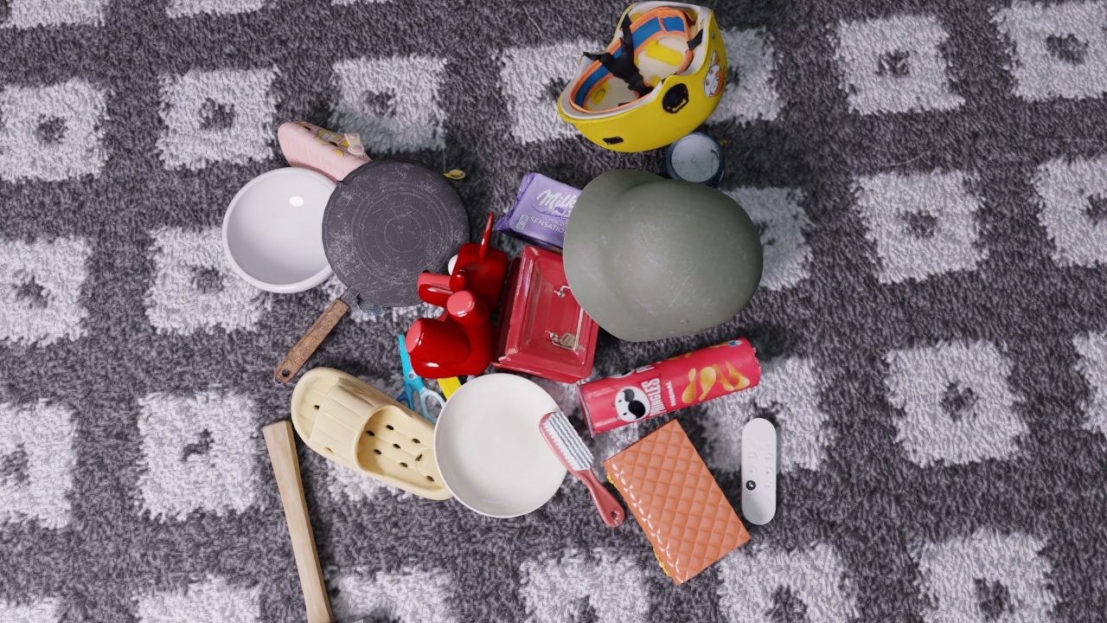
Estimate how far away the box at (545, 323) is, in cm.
105.4
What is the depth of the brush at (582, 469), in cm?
101.8
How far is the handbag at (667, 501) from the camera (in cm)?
100.6
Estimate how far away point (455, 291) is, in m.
0.953
